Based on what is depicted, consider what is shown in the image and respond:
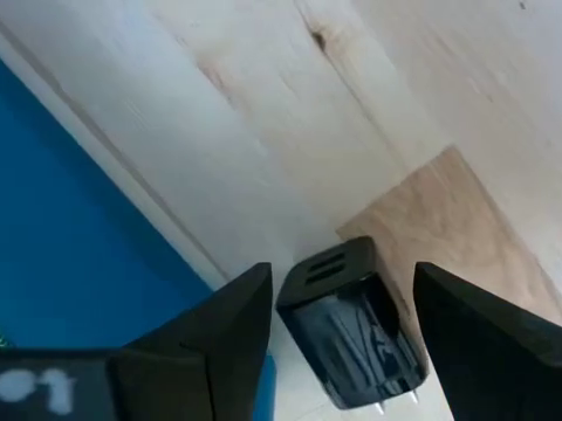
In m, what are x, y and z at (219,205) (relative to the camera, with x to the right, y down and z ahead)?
(-0.021, -0.002, 0.133)

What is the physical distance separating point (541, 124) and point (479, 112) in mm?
18

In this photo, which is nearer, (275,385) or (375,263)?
(375,263)

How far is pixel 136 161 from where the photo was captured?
5.29 inches

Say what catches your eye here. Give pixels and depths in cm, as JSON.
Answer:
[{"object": "small black charger", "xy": [347, 325], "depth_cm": 9.9}]

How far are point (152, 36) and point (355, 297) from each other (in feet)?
0.324

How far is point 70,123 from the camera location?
0.134 m

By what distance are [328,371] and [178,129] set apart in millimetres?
89

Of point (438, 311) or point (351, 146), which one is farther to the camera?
point (351, 146)

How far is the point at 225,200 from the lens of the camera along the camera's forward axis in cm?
13.2

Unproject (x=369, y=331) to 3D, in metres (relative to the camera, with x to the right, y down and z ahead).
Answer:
(0.024, 0.032, 0.098)

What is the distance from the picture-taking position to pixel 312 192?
12.4 centimetres

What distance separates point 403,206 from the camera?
11.9cm

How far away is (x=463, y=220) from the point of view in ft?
0.381

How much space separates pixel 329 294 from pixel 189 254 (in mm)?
62

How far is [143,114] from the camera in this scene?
0.422 feet

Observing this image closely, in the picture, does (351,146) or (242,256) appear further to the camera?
(242,256)

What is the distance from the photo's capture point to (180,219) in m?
0.138
